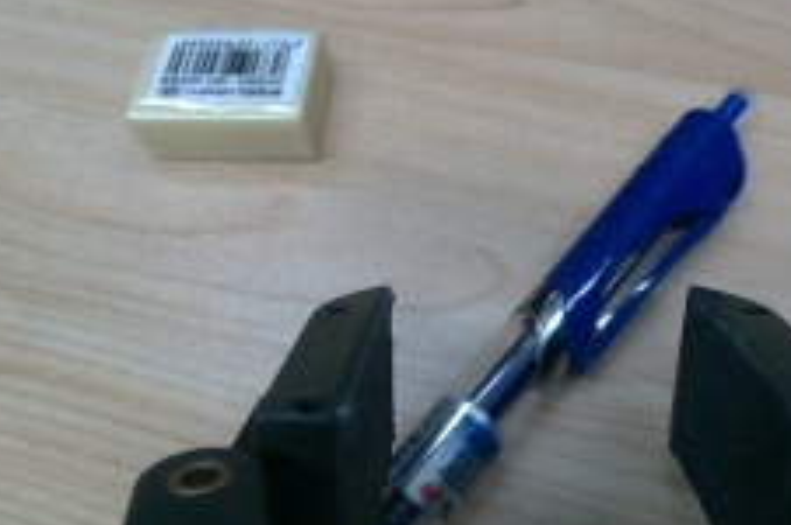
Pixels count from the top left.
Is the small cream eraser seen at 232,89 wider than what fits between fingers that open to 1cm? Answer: Yes.
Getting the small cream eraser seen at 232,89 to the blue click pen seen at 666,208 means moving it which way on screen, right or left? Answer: Right.
